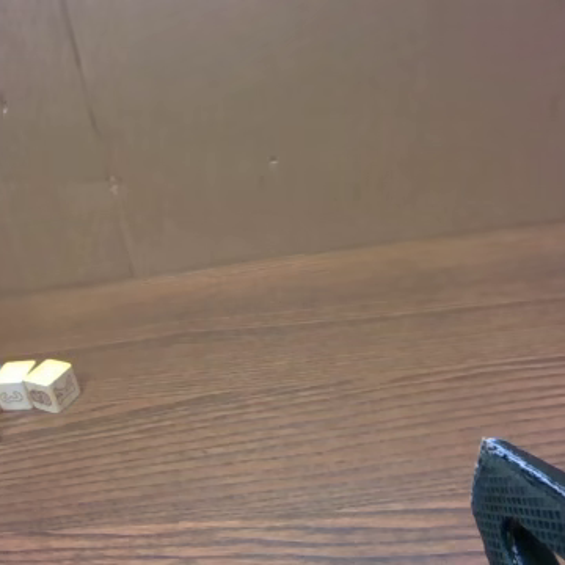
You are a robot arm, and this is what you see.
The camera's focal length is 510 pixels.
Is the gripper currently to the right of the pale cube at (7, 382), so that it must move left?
yep
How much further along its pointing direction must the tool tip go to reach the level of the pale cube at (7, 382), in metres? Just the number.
0.276
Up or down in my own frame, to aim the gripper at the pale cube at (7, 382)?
down
